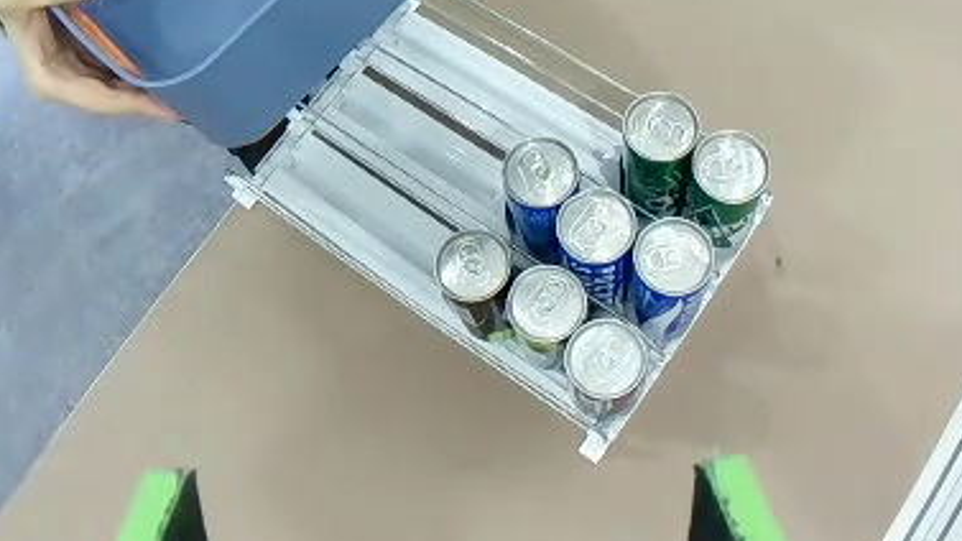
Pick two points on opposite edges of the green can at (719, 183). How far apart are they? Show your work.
Real size ≈ 4.9 cm
Endpoints: (693, 170), (759, 203)
Size in the image = √((759 - 693)² + (203 - 170)²) = 74 px
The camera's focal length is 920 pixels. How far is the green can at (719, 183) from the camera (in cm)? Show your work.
Depth = focal length × real size / size in the image = 920 × 4.9 / 74 = 60.9 cm
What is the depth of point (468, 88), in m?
0.79
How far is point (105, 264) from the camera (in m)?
1.79
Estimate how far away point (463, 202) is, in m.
0.75
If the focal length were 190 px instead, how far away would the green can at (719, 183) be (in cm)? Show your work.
Depth = focal length × real size / size in the image = 190 × 4.9 / 74 = 12.6 cm
